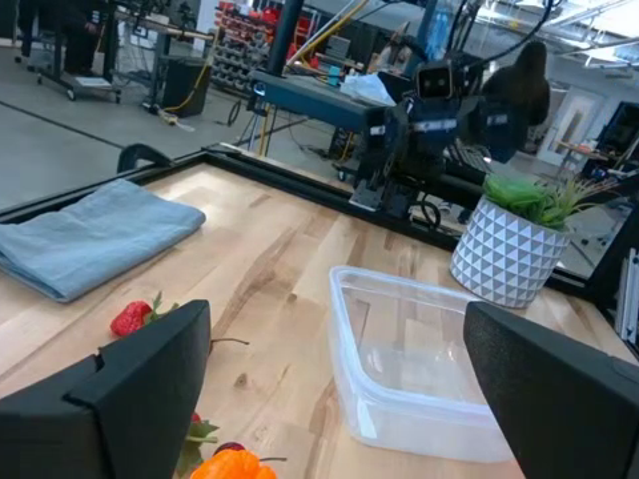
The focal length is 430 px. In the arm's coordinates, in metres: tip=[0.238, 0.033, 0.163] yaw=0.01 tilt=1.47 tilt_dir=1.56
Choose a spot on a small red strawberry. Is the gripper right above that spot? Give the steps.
Small red strawberry: at (132, 314)
Where the gripper would land: below the image
Offset right in the image: about -0.101 m
Offset up in the image: about 0.179 m
Image right, in the arm's axes = (cos(yaw), sin(yaw)) = (cos(0.01), sin(0.01)) = (1.000, 0.010)
Image up, in the arm's axes = (-sin(yaw), cos(yaw)) = (-0.010, 1.000)
Move = offset right * image right + offset up * image up = -0.101 * (1.000, 0.010) + 0.179 * (-0.010, 1.000) = (-0.103, 0.178) m
Goal = tip + move = (0.238, 0.033) + (-0.103, 0.178) = (0.135, 0.211) m
Length of the move = sqrt((-0.103)^2 + 0.178^2) = 0.206 m
Lined up (within 0.02 m)? 0.206 >= 0.02, so no
